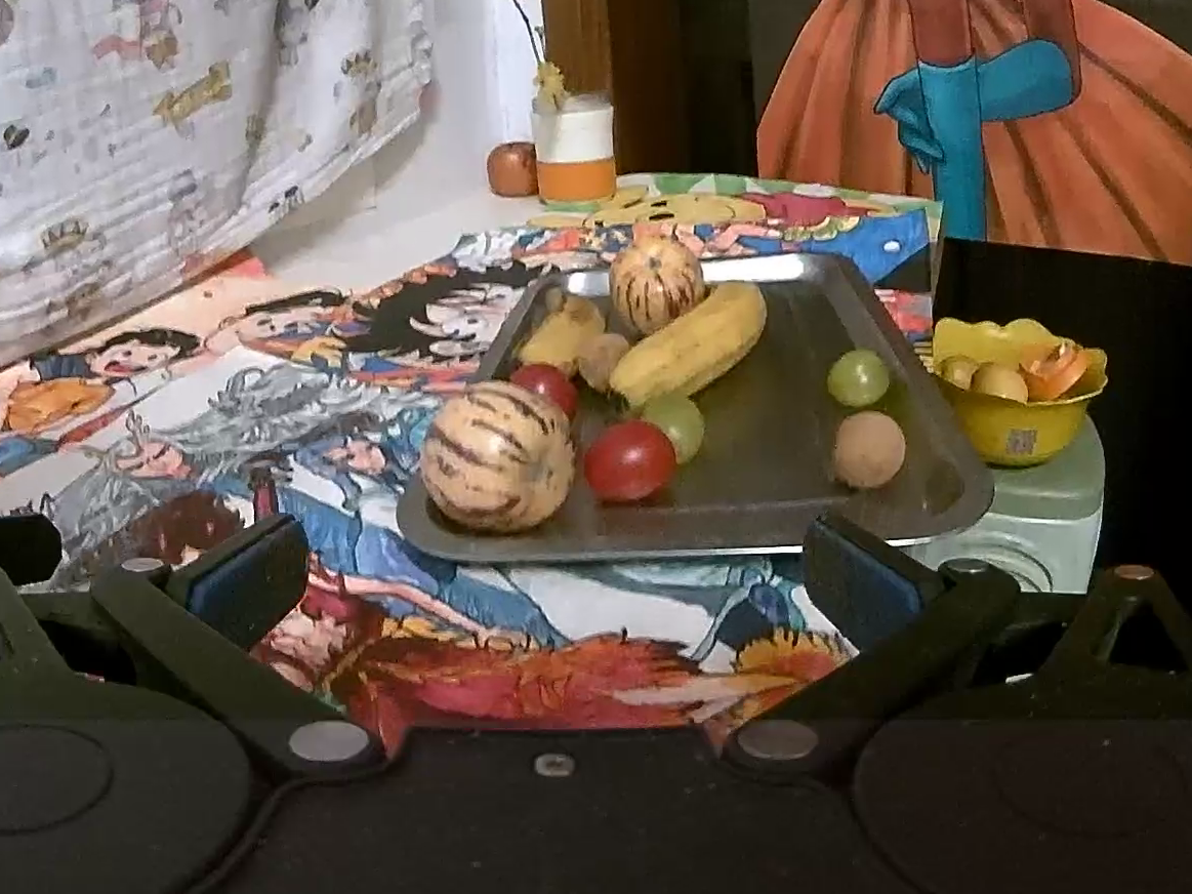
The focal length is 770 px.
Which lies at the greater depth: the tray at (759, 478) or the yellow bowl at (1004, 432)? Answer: It's the yellow bowl.
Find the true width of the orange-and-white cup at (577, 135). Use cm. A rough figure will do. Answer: My estimate is 8 cm.
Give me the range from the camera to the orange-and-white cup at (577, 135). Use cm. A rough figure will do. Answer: Estimated at 72 cm.
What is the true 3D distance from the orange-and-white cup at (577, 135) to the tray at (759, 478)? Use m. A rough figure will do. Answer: I'd say 0.51 m.
